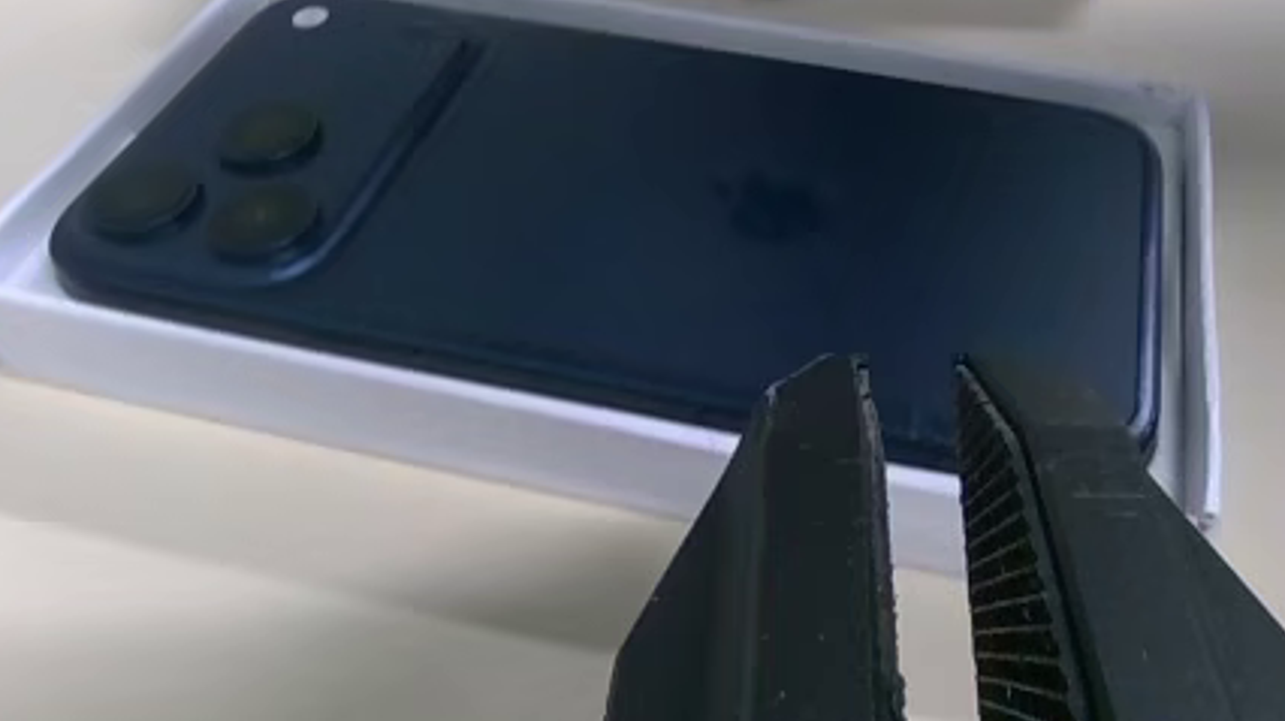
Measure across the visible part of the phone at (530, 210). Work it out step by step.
Real size: about 16.0 cm
Endpoints: (128, 145), (1158, 312)
Apparent size = sqrt((1158 - 128)^2 + (312 - 145)^2) = 1043 px
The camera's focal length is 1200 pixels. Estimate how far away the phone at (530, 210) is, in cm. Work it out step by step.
Distance from the camera = focal length * real size / apparent size = 1200 * 16.0 / 1043 = 18.4 cm
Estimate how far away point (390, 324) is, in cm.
16.0
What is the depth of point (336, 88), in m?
0.196
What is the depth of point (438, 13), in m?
0.214
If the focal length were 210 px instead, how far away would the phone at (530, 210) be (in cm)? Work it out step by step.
Distance from the camera = focal length * real size / apparent size = 210 * 16.0 / 1043 = 3.2 cm
